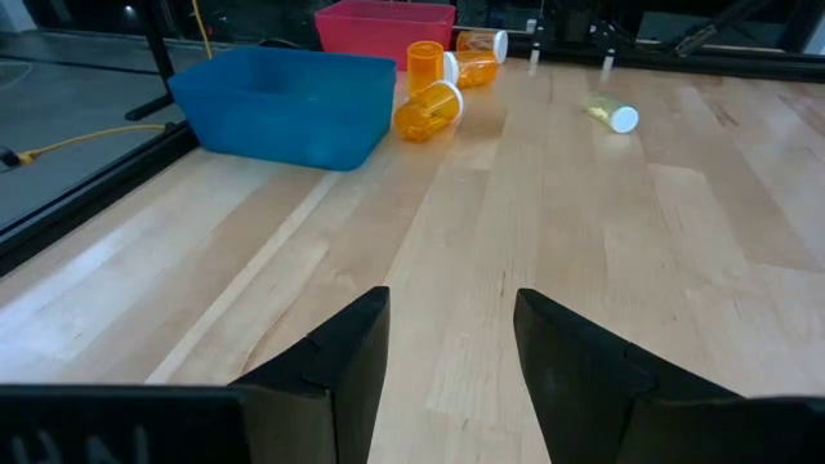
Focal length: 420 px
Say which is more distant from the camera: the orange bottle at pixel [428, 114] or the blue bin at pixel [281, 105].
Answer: the orange bottle
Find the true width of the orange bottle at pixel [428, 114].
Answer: 44 millimetres
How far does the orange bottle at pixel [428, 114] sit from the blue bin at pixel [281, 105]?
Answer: 144 millimetres
